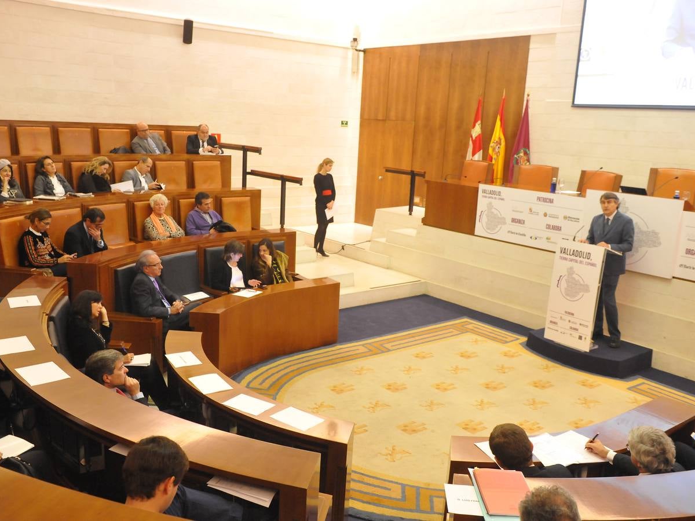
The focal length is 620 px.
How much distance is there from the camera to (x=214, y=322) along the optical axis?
471 centimetres

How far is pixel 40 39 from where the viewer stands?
7733 mm

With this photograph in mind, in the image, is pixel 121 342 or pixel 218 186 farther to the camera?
pixel 218 186

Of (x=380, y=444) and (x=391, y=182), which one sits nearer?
(x=380, y=444)

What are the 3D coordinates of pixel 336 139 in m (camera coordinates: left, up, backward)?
(0.19, 2.16, -11.13)

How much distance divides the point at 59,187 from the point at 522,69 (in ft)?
20.4

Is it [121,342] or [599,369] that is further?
[599,369]

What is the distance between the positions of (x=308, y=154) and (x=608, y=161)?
493 centimetres

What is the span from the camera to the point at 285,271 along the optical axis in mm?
5928

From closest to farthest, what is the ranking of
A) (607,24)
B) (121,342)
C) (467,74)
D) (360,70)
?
(121,342), (607,24), (467,74), (360,70)

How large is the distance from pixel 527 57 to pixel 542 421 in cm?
575

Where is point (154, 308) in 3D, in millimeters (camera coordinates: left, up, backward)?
(1461, -367, -4674)

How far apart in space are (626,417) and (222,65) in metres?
7.97

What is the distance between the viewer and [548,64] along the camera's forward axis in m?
8.40

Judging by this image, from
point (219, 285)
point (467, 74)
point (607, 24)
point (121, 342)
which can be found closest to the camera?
point (121, 342)

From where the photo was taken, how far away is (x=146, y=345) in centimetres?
472

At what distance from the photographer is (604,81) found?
783cm

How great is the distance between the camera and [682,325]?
18.9ft

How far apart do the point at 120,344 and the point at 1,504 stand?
266 cm

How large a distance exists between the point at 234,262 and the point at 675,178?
482 centimetres

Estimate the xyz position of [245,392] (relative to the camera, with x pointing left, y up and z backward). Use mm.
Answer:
(508, -654, -3074)

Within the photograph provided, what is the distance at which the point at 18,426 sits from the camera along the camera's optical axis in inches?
119

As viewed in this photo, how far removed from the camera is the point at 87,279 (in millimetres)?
4595
